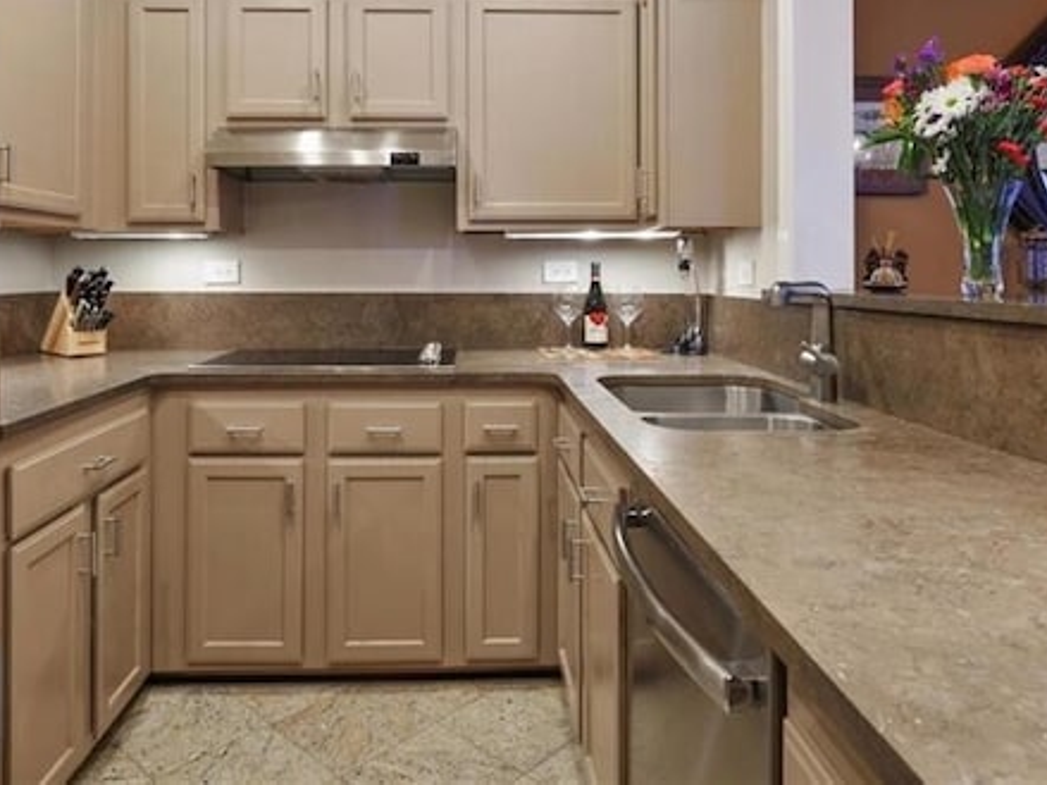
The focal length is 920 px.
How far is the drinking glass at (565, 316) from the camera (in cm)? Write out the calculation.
Edges: (564, 292), (572, 347)
Physical span ≈ 19.5 cm
Span in the image = √((572 − 564)² + (347 − 292)²) = 56 px
Depth = focal length × physical span ÷ span in the image = 920 × 19.5 ÷ 56 = 320.4 cm
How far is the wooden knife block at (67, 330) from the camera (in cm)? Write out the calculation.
Edges: (40, 341), (107, 341)
Physical span ≈ 21.1 cm
Span in the image = 107 − 40 = 67 px
Depth = focal length × physical span ÷ span in the image = 920 × 21.1 ÷ 67 = 289.7 cm
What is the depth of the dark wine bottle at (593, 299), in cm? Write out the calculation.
Edges: (593, 261), (595, 347)
Physical span ≈ 29.7 cm
Span in the image = √((595 − 593)² + (347 − 261)²) = 86 px
Depth = focal length × physical span ÷ span in the image = 920 × 29.7 ÷ 86 = 317.7 cm
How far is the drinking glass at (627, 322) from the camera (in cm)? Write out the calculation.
Edges: (634, 298), (621, 347)
Physical span ≈ 18.0 cm
Span in the image = √((634 − 621)² + (347 − 298)²) = 51 px
Depth = focal length × physical span ÷ span in the image = 920 × 18.0 ÷ 51 = 324.7 cm
